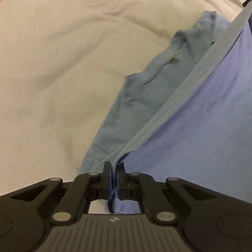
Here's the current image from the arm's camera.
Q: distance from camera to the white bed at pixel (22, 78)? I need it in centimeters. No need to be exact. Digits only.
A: 29
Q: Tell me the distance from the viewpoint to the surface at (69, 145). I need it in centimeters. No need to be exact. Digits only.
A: 24
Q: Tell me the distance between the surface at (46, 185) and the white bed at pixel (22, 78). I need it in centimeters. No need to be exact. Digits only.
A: 29
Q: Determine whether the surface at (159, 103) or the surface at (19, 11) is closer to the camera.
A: surface at (159, 103)
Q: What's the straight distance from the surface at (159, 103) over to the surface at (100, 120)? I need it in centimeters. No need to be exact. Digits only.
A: 9
